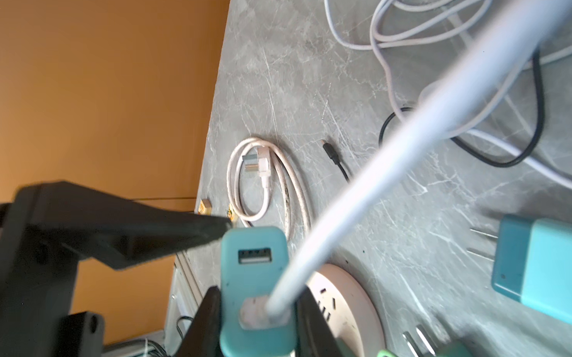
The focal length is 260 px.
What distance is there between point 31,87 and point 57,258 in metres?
0.473

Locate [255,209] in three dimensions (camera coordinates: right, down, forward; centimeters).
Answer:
(-4.8, 4.1, 39.0)

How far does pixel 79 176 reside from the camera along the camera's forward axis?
48.7cm

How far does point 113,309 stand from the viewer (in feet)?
2.084

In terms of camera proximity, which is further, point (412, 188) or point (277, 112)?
point (277, 112)

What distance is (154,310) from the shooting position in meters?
0.702

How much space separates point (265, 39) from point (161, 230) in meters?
0.337

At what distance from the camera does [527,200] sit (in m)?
0.167

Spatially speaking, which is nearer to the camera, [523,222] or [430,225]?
[523,222]

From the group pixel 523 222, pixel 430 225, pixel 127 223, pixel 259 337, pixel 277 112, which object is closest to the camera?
pixel 259 337

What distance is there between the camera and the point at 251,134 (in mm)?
399

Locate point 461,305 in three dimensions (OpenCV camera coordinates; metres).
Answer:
(0.114, 0.077, 0.194)

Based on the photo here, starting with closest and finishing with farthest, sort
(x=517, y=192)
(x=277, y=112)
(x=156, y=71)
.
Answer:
(x=517, y=192) → (x=277, y=112) → (x=156, y=71)

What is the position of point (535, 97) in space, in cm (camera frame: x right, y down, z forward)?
(14.1, -4.5, 16.1)

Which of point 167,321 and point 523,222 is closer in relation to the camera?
point 523,222

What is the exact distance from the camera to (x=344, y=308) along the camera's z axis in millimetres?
232

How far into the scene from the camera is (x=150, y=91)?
49.9 centimetres

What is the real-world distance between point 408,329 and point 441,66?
187mm

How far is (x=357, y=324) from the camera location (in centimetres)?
22.3

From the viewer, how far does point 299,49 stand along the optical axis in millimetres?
315

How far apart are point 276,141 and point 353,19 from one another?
6.30 inches

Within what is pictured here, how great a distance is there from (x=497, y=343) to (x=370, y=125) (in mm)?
159

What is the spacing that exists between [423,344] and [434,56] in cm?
19.8
